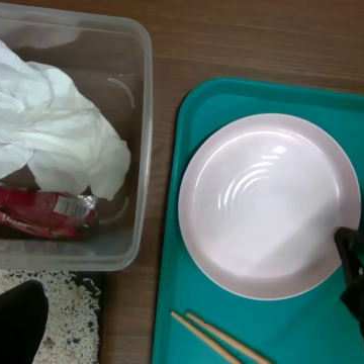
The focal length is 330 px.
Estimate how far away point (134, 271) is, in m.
0.339
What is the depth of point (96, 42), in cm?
26.3
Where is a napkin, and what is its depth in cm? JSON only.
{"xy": [33, 122], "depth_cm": 29.2}
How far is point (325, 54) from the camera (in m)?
0.352
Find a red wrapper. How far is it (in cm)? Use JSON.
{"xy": [17, 206], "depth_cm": 30.5}
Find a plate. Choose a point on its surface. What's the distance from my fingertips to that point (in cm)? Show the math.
Where the fingertips would meet: at (202, 299), depth ≈ 9.5 cm
Plate: at (265, 203), depth ≈ 34.4 cm
Forward = object depth − fingertip depth = 34.4 − 9.5 = 24.9 cm
Right of the fingertips ≈ 6.4 cm
Down from the fingertips ≈ -1.2 cm
Distance = √(forward² + right² + down²) = √(24.9² + 6.4² + (-1.2)²) = 25.7 cm
